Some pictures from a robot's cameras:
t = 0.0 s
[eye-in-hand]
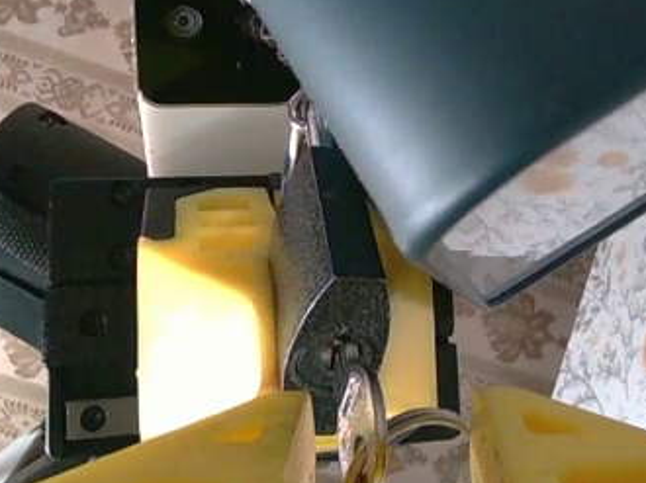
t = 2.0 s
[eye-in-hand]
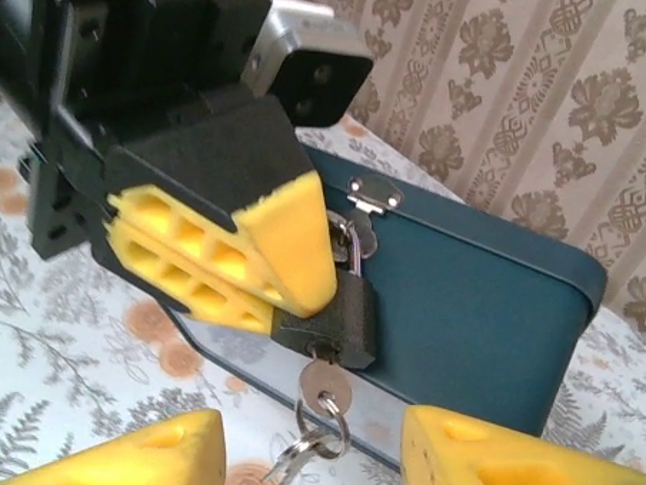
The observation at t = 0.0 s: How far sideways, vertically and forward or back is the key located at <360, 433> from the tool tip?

left: 4 millimeters, down: 4 millimeters, forward: 2 millimeters

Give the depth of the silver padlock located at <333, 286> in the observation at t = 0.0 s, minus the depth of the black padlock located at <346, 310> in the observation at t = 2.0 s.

-72 millimeters

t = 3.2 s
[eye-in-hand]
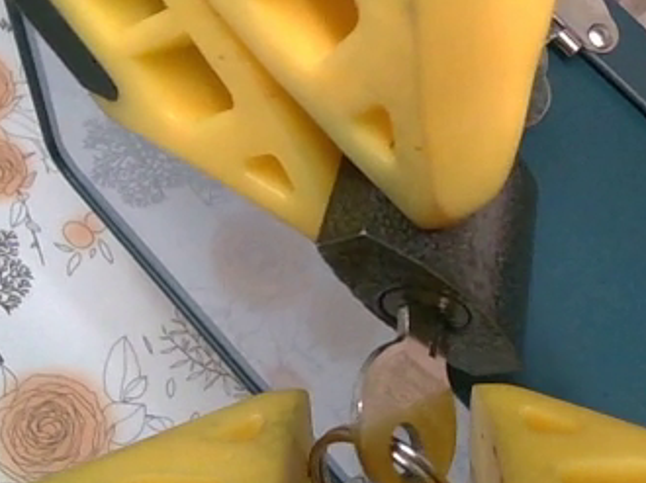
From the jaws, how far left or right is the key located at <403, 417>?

right: 1 millimeter

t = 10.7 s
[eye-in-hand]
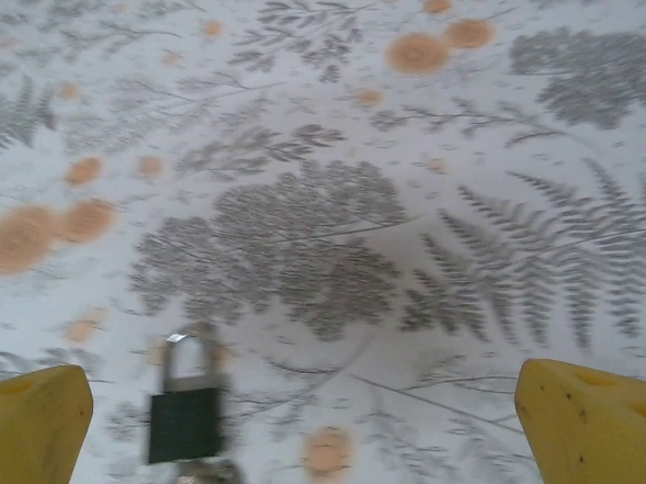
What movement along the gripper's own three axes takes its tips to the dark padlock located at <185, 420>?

left: 50 millimeters, down: 88 millimeters, forward: 64 millimeters

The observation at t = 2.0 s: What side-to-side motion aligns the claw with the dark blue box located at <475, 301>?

right: 55 millimeters

